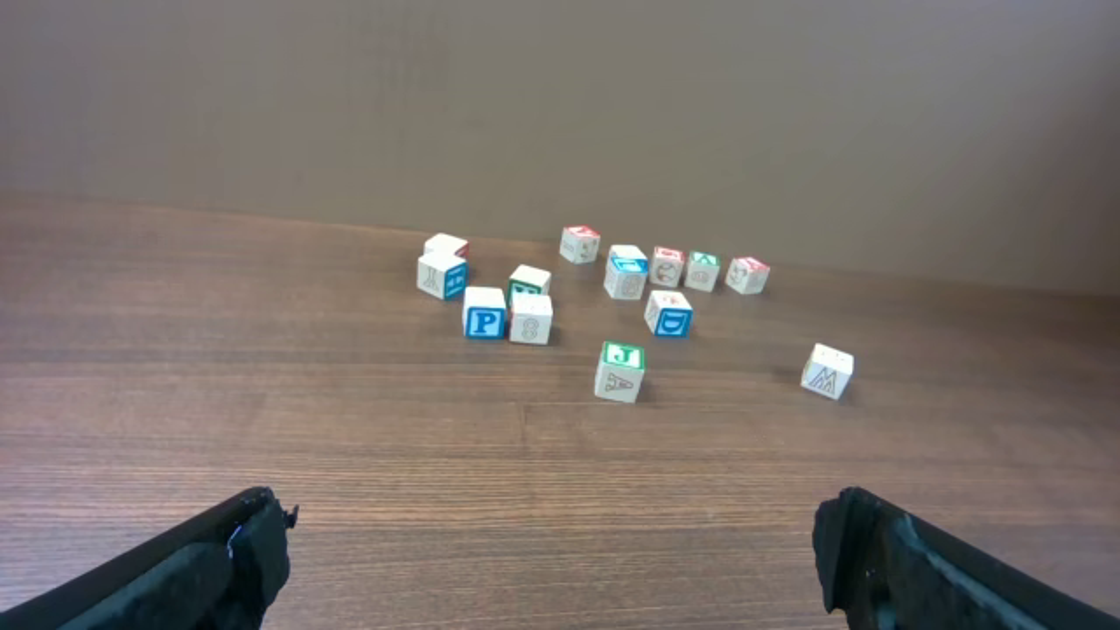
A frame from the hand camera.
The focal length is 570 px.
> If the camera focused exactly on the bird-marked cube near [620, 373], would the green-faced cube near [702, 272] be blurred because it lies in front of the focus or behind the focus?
Behind the focus
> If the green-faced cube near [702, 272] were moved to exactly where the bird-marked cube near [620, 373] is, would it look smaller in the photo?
No
